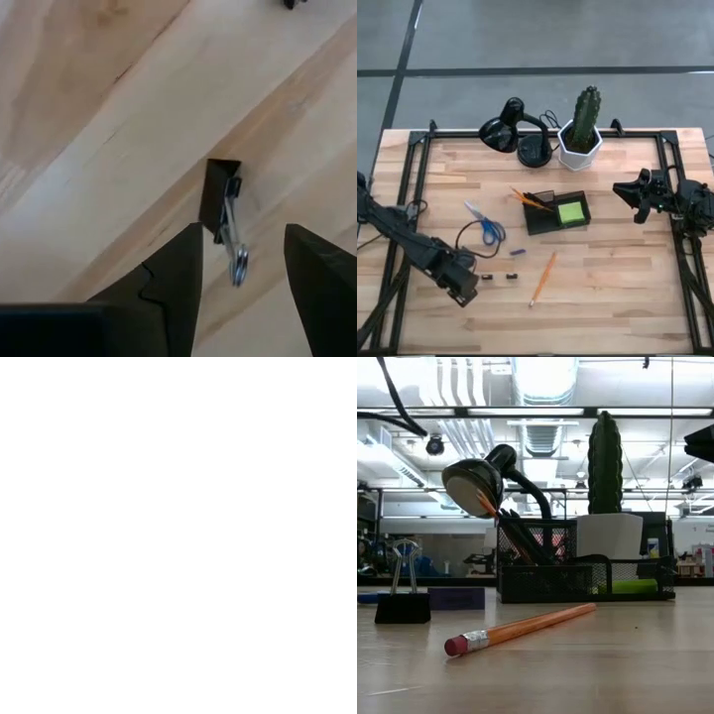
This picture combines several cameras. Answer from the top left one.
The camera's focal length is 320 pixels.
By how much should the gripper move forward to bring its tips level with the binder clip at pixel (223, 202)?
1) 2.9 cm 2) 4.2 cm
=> 1
